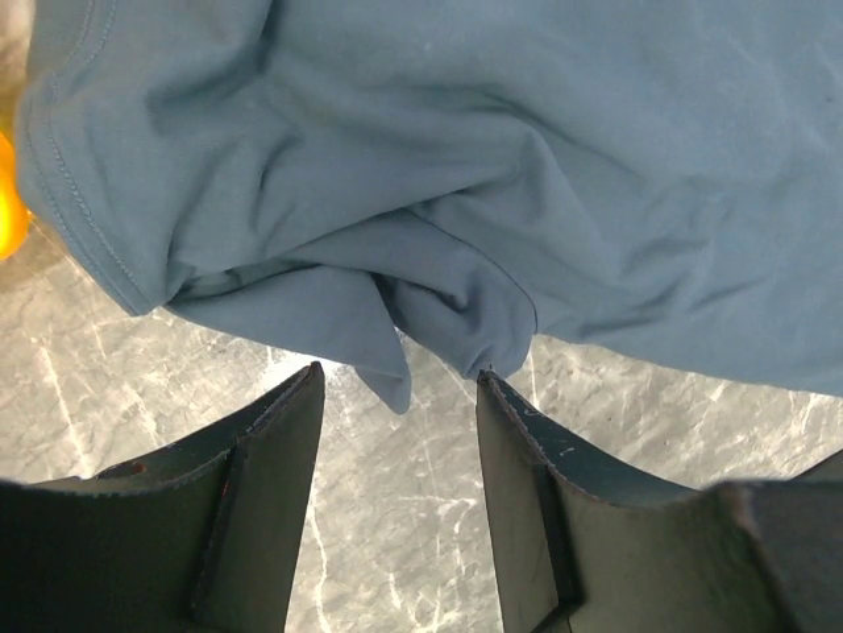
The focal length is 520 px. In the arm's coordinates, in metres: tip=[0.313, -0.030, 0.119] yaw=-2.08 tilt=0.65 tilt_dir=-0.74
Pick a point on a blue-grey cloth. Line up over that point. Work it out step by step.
Blue-grey cloth: pixel (314, 177)
Going straight down, the gripper lands at: (376, 312)
Error right in the image: about -0.025 m
Error up in the image: about 0.058 m
Image right, in the arm's axes = (cos(yaw), sin(yaw)) = (cos(-2.08), sin(-2.08)) = (-0.487, -0.873)
Image up, in the arm's axes = (-sin(yaw), cos(yaw)) = (0.873, -0.487)
Move = error right * image right + error up * image up = -0.025 * (-0.487, -0.873) + 0.058 * (0.873, -0.487) = (0.063, -0.006) m
Target = tip + move = (0.313, -0.030) + (0.063, -0.006) = (0.376, -0.036) m
Length of the move = sqrt(0.063^2 + (-0.006)^2) = 0.063 m
Lined up before moving (within 0.02 m)? 0.063 >= 0.02, so no
